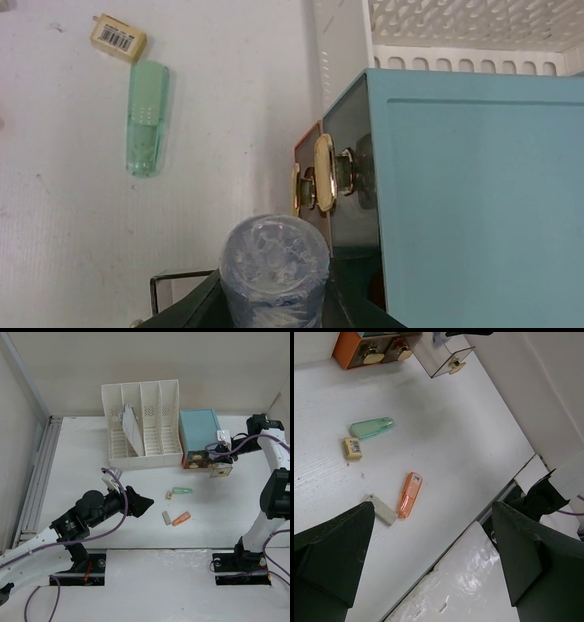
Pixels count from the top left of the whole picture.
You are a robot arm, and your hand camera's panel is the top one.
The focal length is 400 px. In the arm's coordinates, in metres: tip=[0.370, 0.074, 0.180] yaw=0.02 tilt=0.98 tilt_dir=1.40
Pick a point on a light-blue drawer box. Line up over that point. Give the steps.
Light-blue drawer box: pixel (471, 201)
Spot straight below the gripper: (278, 275)
Offset right in the image ≈ 0.096 m
Offset up in the image ≈ 0.031 m
Image right, in the arm's axes = (cos(yaw), sin(yaw)) = (cos(0.02), sin(0.02)) = (1.000, 0.020)
Image up, in the arm's axes = (-sin(yaw), cos(yaw)) = (-0.020, 1.000)
Move = offset right · image right + offset up · image up = 0.096 · (1.000, 0.020) + 0.031 · (-0.020, 1.000) = (0.095, 0.033) m
New position = tip + move = (0.370, 0.074) + (0.095, 0.033) = (0.465, 0.107) m
Length of the move = √(0.095² + 0.033²) = 0.101 m
Lined up to begin with (within 0.02 m)? 0.101 ≥ 0.02, so no
